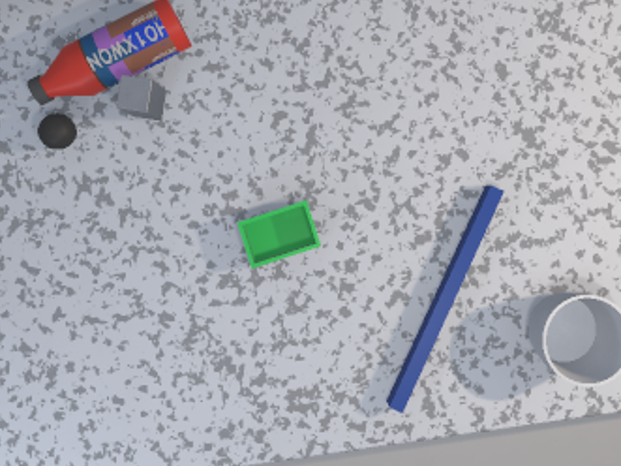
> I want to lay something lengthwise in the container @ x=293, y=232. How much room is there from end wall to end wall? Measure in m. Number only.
0.070
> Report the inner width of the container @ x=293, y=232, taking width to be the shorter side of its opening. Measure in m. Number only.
0.043
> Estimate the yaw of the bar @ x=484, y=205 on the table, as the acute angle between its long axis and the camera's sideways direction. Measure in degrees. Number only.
65
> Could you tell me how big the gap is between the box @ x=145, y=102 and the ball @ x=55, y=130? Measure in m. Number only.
0.060
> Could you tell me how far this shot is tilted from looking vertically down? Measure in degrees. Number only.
3
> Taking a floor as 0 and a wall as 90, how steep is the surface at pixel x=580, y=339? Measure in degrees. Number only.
1
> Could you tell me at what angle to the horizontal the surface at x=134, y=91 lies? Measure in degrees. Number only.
0
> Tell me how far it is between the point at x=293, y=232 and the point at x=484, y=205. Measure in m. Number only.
0.212
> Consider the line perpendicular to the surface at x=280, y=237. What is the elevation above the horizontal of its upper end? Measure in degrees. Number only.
90
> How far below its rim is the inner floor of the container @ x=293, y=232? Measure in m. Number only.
0.026
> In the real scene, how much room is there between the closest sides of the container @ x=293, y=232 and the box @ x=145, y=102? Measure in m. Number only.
0.143
